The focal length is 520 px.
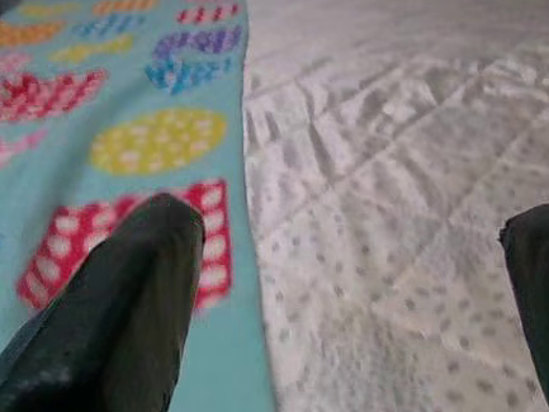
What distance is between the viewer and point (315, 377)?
0.877 feet

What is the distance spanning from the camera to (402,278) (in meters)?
0.32

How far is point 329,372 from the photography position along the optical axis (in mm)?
269

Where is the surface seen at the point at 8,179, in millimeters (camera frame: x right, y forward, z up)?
(-237, 478, 24)

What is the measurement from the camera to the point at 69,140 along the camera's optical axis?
0.54 meters

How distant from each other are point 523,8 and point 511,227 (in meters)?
0.86

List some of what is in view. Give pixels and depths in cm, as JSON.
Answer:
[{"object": "bare quilted mattress", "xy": [452, 193], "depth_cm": 39.2}]

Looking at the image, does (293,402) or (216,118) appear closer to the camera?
(293,402)

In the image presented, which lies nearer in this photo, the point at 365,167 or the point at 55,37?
the point at 365,167

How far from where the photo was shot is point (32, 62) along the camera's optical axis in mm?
790

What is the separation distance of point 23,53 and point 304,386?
2.544 feet

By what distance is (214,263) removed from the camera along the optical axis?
34.9cm

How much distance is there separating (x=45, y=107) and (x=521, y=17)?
0.69 metres

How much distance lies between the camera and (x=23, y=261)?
0.37 m

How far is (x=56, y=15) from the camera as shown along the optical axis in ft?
3.43

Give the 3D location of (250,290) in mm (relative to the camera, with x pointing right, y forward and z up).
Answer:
(-14, 325, -53)

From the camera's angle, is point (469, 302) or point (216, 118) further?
point (216, 118)

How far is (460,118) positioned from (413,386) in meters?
0.32
